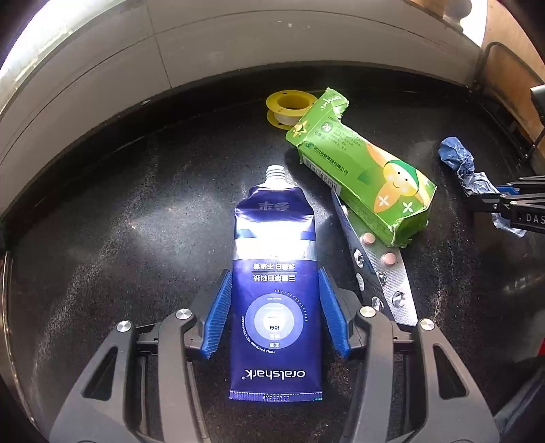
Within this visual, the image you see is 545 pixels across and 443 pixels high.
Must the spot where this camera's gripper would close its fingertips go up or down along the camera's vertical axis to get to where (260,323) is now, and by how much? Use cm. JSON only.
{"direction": "down", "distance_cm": 2.0}

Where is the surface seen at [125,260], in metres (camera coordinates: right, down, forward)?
(-0.119, 0.032, 0.135)

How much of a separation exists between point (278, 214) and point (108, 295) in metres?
0.150

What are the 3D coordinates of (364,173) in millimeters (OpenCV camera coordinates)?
(59, -30, 124)

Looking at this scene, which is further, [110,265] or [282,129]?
[282,129]

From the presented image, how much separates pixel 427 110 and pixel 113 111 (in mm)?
457

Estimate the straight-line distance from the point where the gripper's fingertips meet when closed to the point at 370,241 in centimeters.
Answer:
7.1

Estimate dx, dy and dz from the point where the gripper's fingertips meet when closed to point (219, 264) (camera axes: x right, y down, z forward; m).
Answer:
(-0.036, -0.006, 0.004)

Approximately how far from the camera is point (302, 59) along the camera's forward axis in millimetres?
204

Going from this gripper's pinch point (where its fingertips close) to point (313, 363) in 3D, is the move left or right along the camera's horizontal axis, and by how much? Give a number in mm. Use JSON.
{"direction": "right", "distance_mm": 22}

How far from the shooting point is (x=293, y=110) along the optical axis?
0.182m

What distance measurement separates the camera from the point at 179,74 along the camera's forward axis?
0.576 ft

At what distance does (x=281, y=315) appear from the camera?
0.104 meters

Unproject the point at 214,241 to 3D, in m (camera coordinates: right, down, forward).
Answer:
(-0.042, 0.014, 0.143)

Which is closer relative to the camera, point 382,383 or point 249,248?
point 382,383

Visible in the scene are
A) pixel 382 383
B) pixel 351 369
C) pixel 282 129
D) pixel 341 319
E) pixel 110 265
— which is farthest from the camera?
pixel 282 129

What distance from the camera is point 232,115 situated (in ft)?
0.701

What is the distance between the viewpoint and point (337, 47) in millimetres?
195

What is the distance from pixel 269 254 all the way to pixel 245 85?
7.83 inches

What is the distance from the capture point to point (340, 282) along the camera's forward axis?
12.7cm

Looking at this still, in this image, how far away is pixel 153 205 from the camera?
0.521 feet

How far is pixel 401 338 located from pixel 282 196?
0.103m

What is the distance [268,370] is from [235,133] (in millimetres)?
202

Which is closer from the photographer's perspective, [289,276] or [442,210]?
[289,276]

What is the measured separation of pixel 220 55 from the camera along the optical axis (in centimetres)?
17.3

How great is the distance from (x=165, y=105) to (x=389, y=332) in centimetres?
27.2

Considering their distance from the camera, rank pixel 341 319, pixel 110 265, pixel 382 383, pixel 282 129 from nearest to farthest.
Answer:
pixel 382 383, pixel 341 319, pixel 110 265, pixel 282 129
